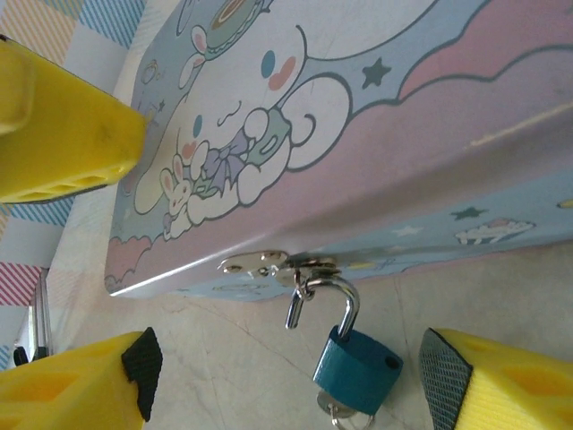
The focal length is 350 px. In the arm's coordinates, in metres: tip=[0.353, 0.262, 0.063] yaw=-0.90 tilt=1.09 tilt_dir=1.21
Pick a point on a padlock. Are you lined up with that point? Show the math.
Padlock: pixel (356, 371)
Spot straight below the gripper: (352, 351)
Gap right in the image ≈ 0.000 m
Gap up in the image ≈ -0.006 m
Image right, in the arm's axes = (cos(yaw), sin(yaw)) = (cos(-0.90), sin(-0.90)) = (0.622, -0.783)
Image up, in the arm's axes = (-sin(yaw), cos(yaw)) = (0.783, 0.622)
Move = gap right × image right + gap up × image up = 0.000 × (0.622, -0.783) + (-0.006) × (0.783, 0.622) = (-0.005, -0.004) m
Target = tip + move = (0.353, 0.262) + (-0.005, -0.004) = (0.348, 0.258) m
Length of the move = √((-0.005)² + (-0.004)²) = 0.006 m
Lined up (within 0.02 m)? 0.006 < 0.02, so yes
